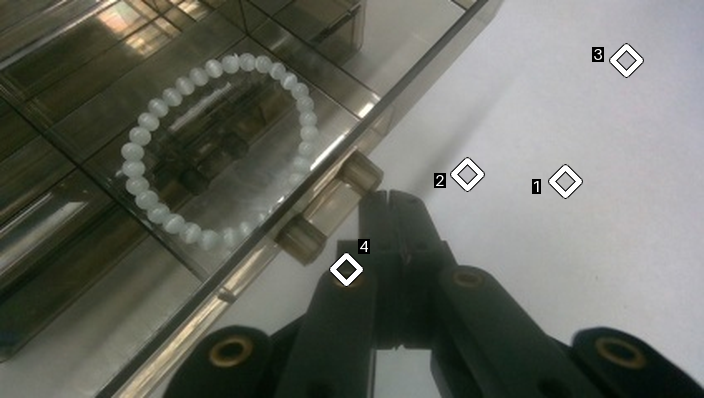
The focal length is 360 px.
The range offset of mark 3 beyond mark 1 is 3.8 cm.
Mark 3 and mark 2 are 15.2 cm apart.
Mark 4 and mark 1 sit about 17.8 cm from each other.
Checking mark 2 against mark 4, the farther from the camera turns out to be mark 2.
